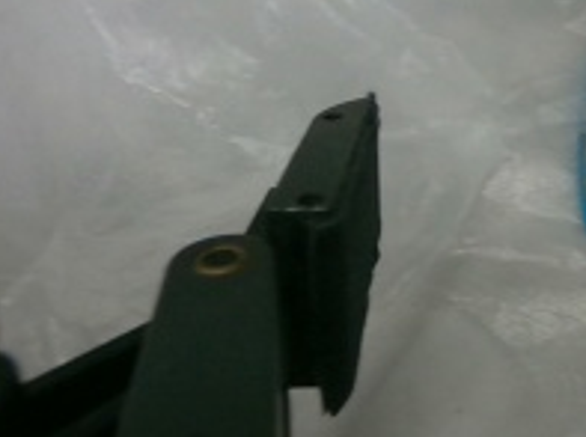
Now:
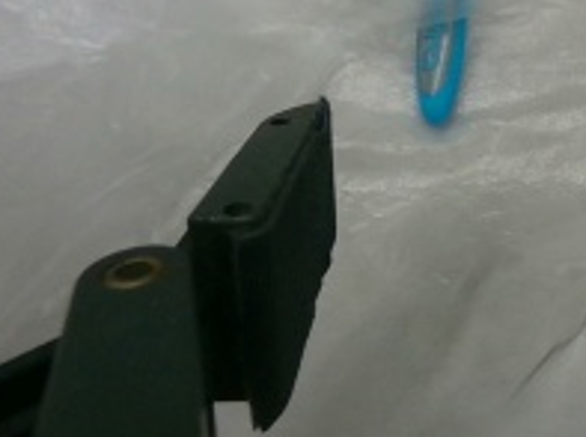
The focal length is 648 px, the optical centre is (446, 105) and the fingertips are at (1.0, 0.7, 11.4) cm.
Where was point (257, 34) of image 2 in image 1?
[419, 131]
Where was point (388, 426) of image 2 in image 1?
out of view
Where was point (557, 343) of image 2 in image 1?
out of view
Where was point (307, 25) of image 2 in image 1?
[468, 120]
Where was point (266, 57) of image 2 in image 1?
[429, 157]
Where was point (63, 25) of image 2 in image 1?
[230, 122]
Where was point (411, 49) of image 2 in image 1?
[576, 153]
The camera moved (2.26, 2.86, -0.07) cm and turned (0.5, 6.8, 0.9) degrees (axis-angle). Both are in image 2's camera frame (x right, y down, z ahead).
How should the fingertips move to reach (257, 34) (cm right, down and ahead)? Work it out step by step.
Match in image 1: (419, 131)
Lens distortion: small
Corrected for the turn = (419, 131) rotated by (-0.5, -6.8, -0.9) degrees = (342, 138)
Shift in y = 138 − 34 = 104 px
Pixels from centre = 138 − 105 = 33 px
Depth = (focal length × move down − pixels from centre × move ahead) ÷ shift = (648 × 2.86 − 33 × (-0.07)) ÷ 104 = (1853.28 − (-2.31)) ÷ 104 = 1855.59 ÷ 104 = 17.8 cm
Right of the camera = (x − centre x) × depth ÷ focal length = (257 − 446) × 17.8 ÷ 648 = -5.2 cm
Down from the camera = (y − centre y) × depth ÷ focal length = (34 − 105) × 17.8 ÷ 648 = -2.0 cm
From the fingertips = (right, down, depth) − fingertips = (-5.2, -2.0, 17.8) − (1.0, 0.7, 11.4) = (-6.2, -2.7, 6.4) cm
If I closed now, would that point be between the fingertips? no
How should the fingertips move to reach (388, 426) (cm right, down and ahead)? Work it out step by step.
Match in image 1: out of view, so can't triangulate
Depth by eye ≈ 12.9 cm
Right of the camera = (x − centre x) × depth ÷ focal length = (388 − 446) × 12.9 ÷ 648 = -1.2 cm
Down from the camera = (y − centre y) × depth ÷ focal length = (426 − 105) × 12.9 ÷ 648 = 6.4 cm
From the fingertips = (right, down, depth) − fingertips = (-1.2, 6.4, 12.9) − (1.0, 0.7, 11.4) = (-2.2, 5.7, 1.5) cm
If I closed now, would that point be between the fingertips? no
